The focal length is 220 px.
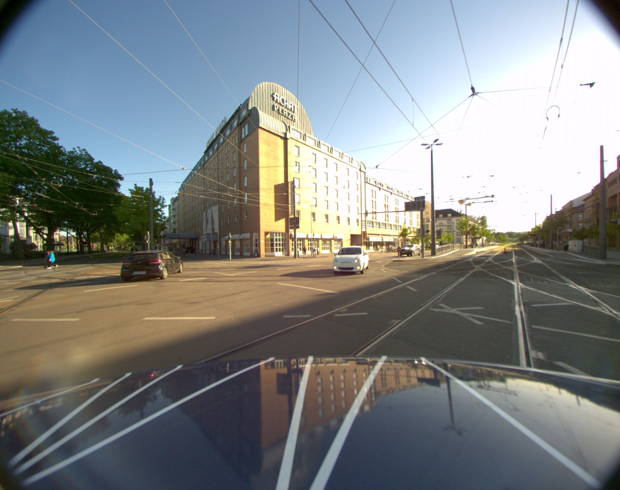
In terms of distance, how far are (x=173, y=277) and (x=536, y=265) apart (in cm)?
2063

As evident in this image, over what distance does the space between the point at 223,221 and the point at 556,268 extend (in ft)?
153

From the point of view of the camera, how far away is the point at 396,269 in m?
11.6

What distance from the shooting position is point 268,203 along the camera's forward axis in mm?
33009

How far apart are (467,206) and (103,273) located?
57306mm

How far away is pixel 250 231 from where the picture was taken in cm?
3471

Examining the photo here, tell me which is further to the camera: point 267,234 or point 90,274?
point 267,234

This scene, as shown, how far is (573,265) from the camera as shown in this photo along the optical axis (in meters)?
12.4

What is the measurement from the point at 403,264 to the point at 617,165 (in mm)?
77276

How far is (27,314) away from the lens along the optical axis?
561 centimetres

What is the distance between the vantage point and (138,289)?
868cm

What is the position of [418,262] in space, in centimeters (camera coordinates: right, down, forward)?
(760, 106, 1543)

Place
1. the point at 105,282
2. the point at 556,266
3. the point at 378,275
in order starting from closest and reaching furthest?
the point at 378,275 < the point at 105,282 < the point at 556,266

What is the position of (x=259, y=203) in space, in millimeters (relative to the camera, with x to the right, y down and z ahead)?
(-7595, -6425, 32100)

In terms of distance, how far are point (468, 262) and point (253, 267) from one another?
50.8ft

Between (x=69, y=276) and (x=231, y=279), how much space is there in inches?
433

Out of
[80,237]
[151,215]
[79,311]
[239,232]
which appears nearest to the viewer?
[79,311]

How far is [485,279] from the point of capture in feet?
26.8

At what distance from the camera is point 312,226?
3984 centimetres

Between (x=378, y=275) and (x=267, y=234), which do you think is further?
(x=267, y=234)

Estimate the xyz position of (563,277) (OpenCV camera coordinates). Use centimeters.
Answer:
(977, 117, 844)

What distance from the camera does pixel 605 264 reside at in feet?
40.4

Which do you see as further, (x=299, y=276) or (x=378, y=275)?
(x=299, y=276)
